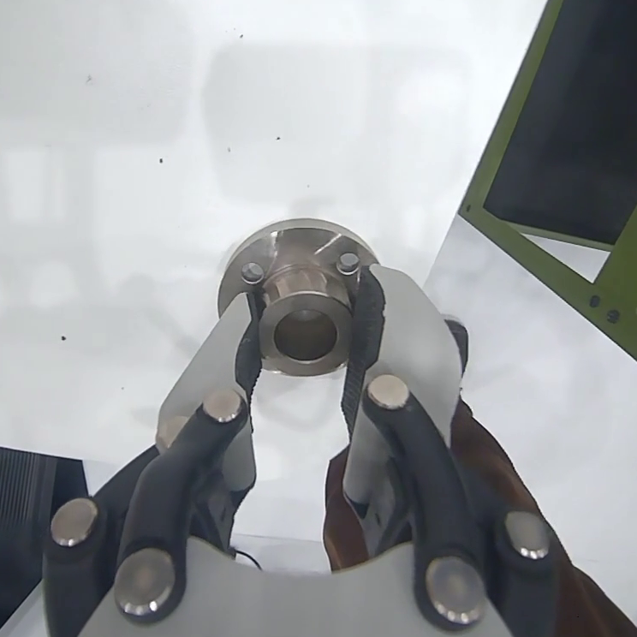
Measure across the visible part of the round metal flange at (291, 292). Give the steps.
Real size ~ 4.8 cm
Edges: (269, 368), (314, 219)
Apparent size = sqrt((314 - 269)**2 + (368 - 219)**2) = 156 px
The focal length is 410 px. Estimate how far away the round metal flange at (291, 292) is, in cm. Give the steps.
Depth = focal length * real size / apparent size = 410 * 4.8 / 156 = 12.6 cm
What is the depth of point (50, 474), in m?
0.627
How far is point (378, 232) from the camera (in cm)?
12.9
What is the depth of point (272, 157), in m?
0.118
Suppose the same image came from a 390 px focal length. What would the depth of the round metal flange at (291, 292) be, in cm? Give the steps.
Depth = focal length * real size / apparent size = 390 * 4.8 / 156 = 12.0 cm
